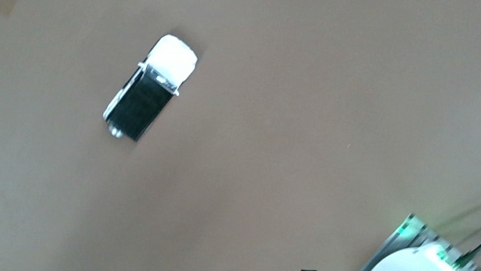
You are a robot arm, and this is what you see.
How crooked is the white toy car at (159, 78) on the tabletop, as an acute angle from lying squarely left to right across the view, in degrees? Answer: ~44°
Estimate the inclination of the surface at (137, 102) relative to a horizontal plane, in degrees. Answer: ~7°
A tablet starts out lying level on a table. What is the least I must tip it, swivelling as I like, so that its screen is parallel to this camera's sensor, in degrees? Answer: ~23°
